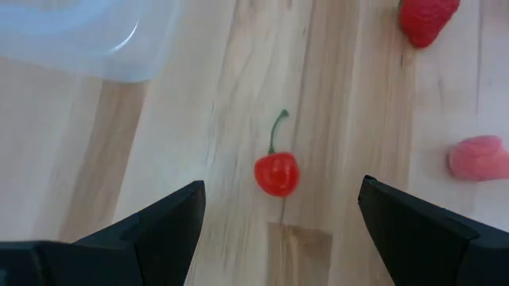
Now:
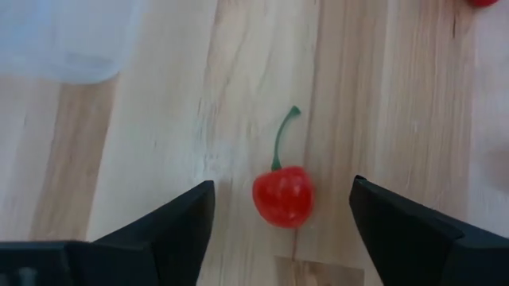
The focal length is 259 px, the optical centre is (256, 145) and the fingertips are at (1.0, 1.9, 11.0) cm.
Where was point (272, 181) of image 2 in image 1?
[269, 162]
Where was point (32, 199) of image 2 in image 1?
[72, 177]
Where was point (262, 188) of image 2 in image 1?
[261, 167]
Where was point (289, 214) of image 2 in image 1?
[280, 186]
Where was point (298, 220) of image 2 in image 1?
[287, 191]
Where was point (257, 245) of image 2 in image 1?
[254, 213]
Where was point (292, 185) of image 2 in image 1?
[283, 165]
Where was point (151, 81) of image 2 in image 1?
[176, 85]
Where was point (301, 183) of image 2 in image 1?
[289, 163]
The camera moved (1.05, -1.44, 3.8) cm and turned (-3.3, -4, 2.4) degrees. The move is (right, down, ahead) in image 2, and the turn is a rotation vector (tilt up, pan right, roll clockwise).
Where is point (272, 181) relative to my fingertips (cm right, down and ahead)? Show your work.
In image 1: (269, 162)
Lens distortion: small
With the camera's turn undone = (269, 162) rotated by (3.3, 4, -2.4) degrees = (288, 146)
Shift in y = 146 - 181 = -35 px
Pixels from centre = 146 - 145 = 1 px
Depth = (focal length · move down - pixels from centre · move ahead) / shift = (259 · (-1.44) - 1 · 3.8) / (-35) = (-372.96 - 3.8) / (-35) = -376.76 / (-35) = 10.8 cm
Right of the camera = (x - centre x) · depth / focal length = (272 - 256) · 10.8 / 259 = 0.7 cm
Down from the camera = (y - centre y) · depth / focal length = (181 - 145) · 10.8 / 259 = 1.5 cm
Offset = (right, down, depth) - fingertips = (0.7, 1.5, 10.8) - (1.0, 1.9, 11.0) = (-0.3, -0.4, -0.2) cm
Is that point where the fingertips would close? yes
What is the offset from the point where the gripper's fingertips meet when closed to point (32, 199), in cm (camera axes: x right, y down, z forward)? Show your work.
In image 1: (72, 177)
Lens distortion: small
With the camera's turn undone = (72, 177) rotated by (3.3, 4, -2.4) degrees = (100, 168)
Shift in x = 100 - 32 = 68 px
Pixels from centre = 100 - 256 = -156 px
Depth = (focal length · move right - pixels from centre · move ahead) / shift = (259 · 1.05 - (-156) · 3.8) / 68 = (271.95 - (-592.8)) / 68 = 864.75 / 68 = 12.7 cm
Right of the camera ≈ -11.2 cm
Down from the camera ≈ 2.7 cm
Offset = (right, down, depth) - fingertips = (-11.2, 2.7, 12.7) - (1.0, 1.9, 11.0) = (-12.2, 0.8, 1.7) cm
Is that point where the fingertips would close? no
